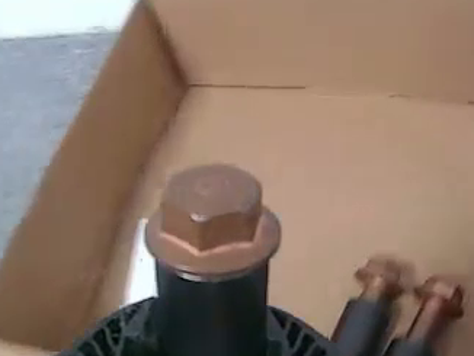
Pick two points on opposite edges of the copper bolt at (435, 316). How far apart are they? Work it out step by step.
Real size ≈ 2.6 cm
Opposite edges: (430, 341), (445, 278)
Size in the image = sqrt((445 - 430)^2 + (341 - 278)^2) = 65 px
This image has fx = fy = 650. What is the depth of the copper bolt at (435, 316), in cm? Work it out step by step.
Depth = focal length * real size / size in the image = 650 * 2.6 / 65 = 26.0 cm
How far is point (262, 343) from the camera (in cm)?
11.7
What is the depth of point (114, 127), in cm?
30.0
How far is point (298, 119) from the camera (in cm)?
33.9
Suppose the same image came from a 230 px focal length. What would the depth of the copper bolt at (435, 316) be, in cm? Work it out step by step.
Depth = focal length * real size / size in the image = 230 * 2.6 / 65 = 9.2 cm
